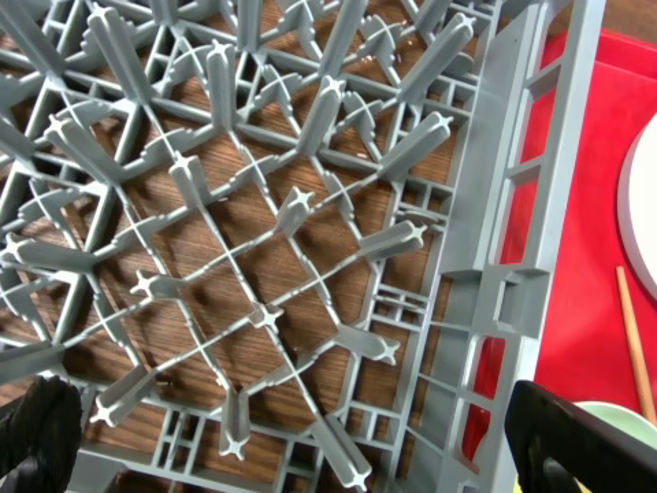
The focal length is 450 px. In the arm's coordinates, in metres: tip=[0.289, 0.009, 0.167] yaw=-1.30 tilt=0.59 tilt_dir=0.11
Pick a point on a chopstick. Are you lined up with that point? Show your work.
Chopstick: at (641, 374)
Where the gripper would land: (260, 340)
Error right in the picture: about 0.252 m
Error up in the picture: about -0.023 m
Picture right, in the arm's axes = (cos(yaw), sin(yaw)) = (cos(-1.30), sin(-1.30)) = (0.267, -0.964)
Picture up, in the arm's axes = (-sin(yaw), cos(yaw)) = (0.964, 0.267)
Move = error right * picture right + error up * picture up = 0.252 * (0.267, -0.964) + (-0.023) * (0.964, 0.267) = (0.045, -0.249) m
Goal = tip + move = (0.289, 0.009) + (0.045, -0.249) = (0.334, -0.240) m
Length of the move = sqrt(0.045^2 + (-0.249)^2) = 0.253 m
Lined up (within 0.02 m)? 0.253 >= 0.02, so no
